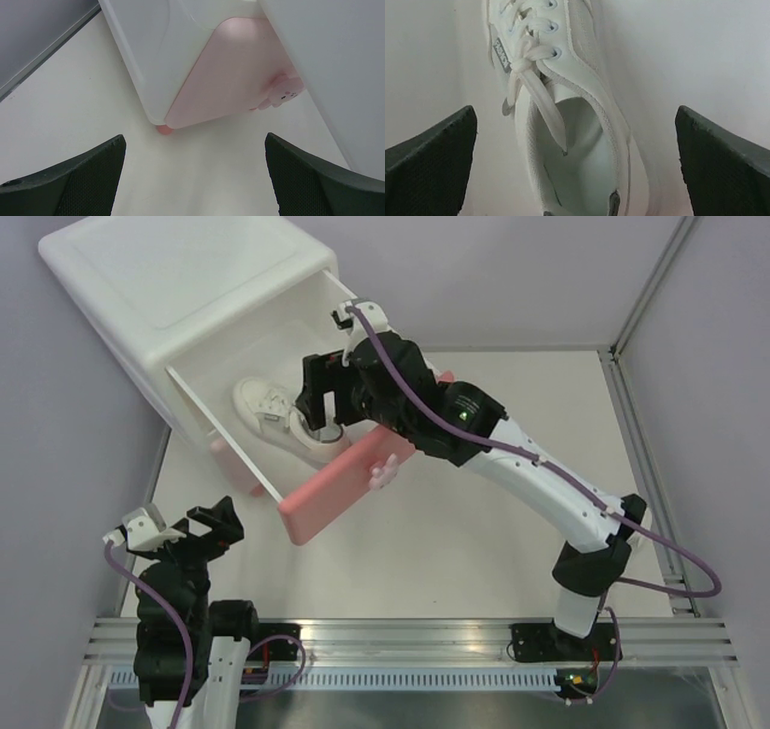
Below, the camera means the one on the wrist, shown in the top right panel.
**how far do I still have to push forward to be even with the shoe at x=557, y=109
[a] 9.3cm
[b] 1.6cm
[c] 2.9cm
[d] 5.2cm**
[c]

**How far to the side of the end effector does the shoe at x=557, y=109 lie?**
1.0cm to the left

